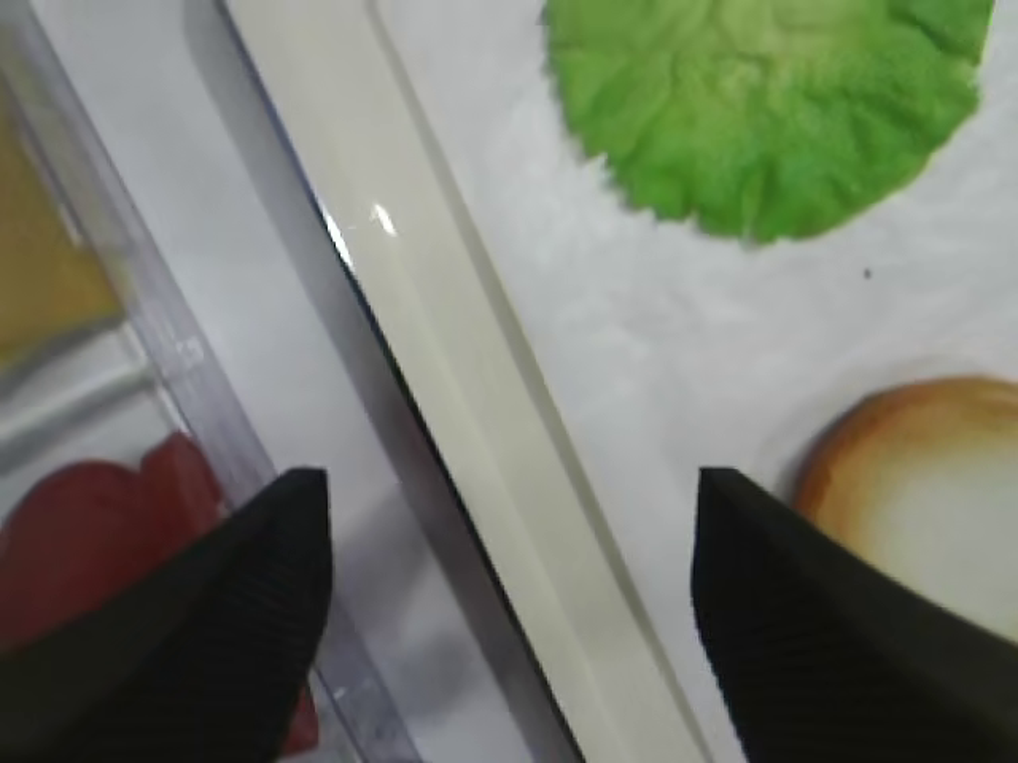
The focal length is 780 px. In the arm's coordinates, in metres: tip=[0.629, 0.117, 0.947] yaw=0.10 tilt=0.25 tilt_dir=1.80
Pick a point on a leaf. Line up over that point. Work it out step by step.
Leaf: at (764, 94)
Going straight down, the gripper lands at: (522, 396)
Gap right in the picture ~ 0.065 m
Gap up in the picture ~ 0.084 m
Picture right, in the arm's axes = (cos(yaw), sin(yaw)) = (cos(0.10), sin(0.10)) = (0.995, 0.100)
Picture up, in the arm's axes = (-sin(yaw), cos(yaw)) = (-0.100, 0.995)
Move = gap right * picture right + gap up * picture up = 0.065 * (0.995, 0.100) + 0.084 * (-0.100, 0.995) = (0.056, 0.090) m
Goal = tip + move = (0.629, 0.117) + (0.056, 0.090) = (0.685, 0.207) m
Distance to move = sqrt(0.056**2 + 0.090**2) = 0.106 m
Lined up before moving (within 0.02 m)? 0.106 >= 0.02, so no
